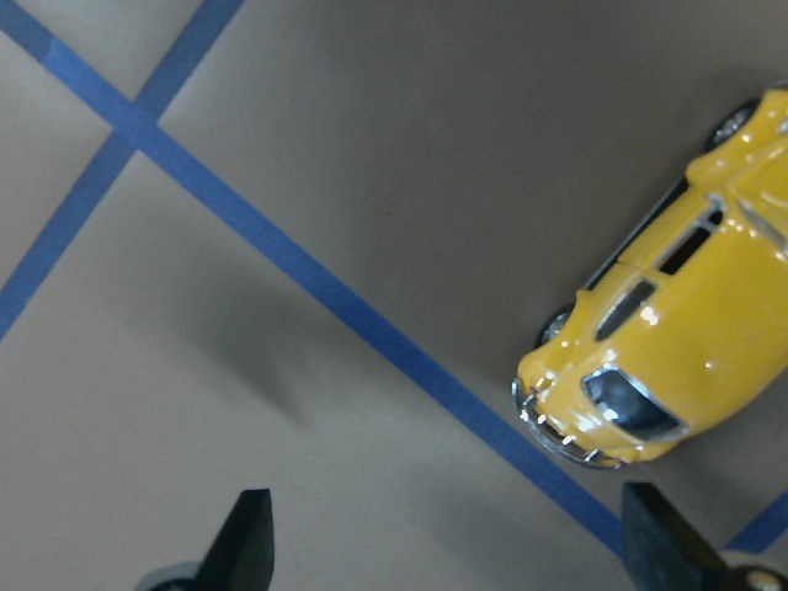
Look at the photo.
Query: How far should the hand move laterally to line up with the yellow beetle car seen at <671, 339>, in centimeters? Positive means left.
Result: -5.6
